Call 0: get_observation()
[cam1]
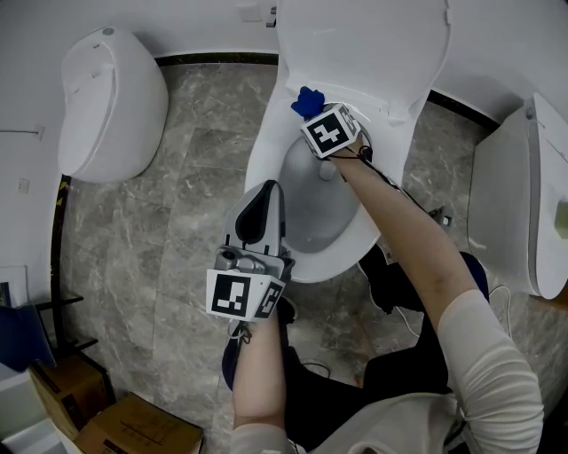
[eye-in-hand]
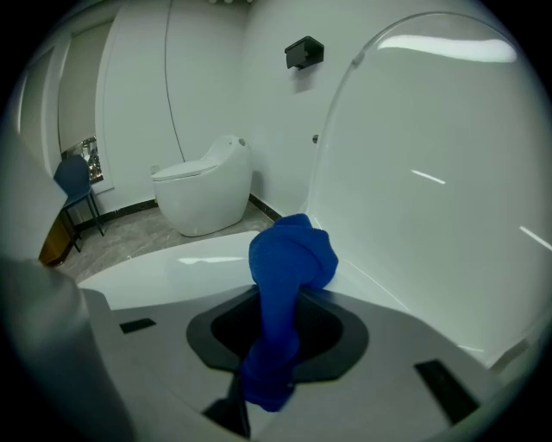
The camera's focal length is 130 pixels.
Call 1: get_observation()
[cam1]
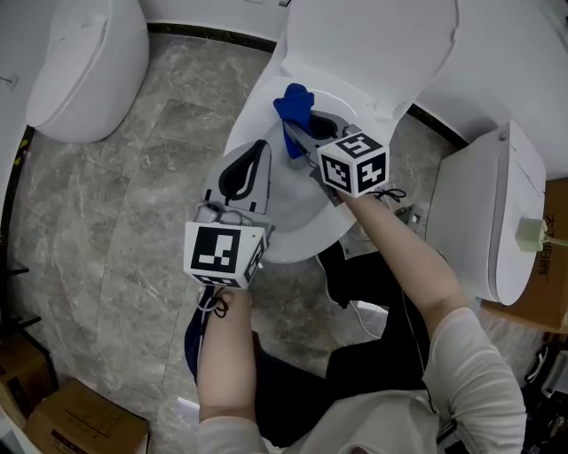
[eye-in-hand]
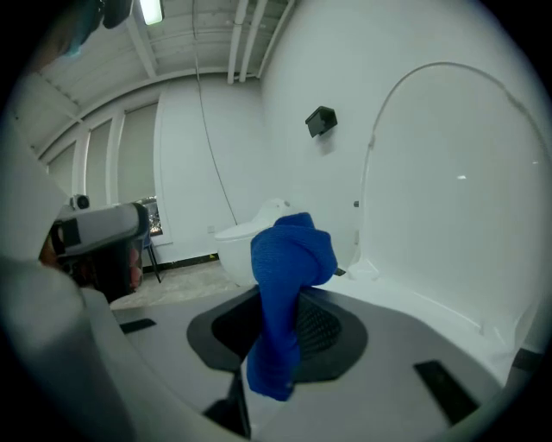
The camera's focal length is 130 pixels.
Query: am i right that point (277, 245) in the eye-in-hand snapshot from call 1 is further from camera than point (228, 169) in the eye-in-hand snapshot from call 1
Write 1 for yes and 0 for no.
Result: 0
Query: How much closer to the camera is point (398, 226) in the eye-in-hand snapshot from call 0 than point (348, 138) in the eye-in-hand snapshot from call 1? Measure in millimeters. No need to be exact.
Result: 468 millimeters
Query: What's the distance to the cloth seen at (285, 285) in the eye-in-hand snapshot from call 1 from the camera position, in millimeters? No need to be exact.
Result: 88 millimeters
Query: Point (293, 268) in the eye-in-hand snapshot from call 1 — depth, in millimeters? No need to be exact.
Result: 92 millimeters
